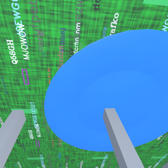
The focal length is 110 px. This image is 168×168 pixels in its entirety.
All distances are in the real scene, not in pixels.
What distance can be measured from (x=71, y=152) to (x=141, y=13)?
0.311 meters

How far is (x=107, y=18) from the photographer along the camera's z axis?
125mm

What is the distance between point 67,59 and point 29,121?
0.479 feet

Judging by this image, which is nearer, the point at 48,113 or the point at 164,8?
the point at 164,8

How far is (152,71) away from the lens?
0.163 m

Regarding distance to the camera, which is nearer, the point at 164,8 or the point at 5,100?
the point at 164,8

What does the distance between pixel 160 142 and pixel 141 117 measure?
0.131 metres

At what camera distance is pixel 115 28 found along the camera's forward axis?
0.132m

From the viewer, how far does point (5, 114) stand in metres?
0.183

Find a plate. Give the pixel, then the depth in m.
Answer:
[123, 84], 0.172 m

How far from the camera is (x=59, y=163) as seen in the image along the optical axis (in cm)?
29.7

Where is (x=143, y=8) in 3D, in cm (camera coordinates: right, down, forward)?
(6.6, -8.5, 12.5)

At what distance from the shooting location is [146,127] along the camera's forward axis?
0.230 meters

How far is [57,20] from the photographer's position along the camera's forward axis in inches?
4.70

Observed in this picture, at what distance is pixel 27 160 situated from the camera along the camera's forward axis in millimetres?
276

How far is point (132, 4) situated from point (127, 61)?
6.4 cm

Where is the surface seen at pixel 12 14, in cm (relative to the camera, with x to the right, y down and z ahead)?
(-8.0, -7.7, 11.0)
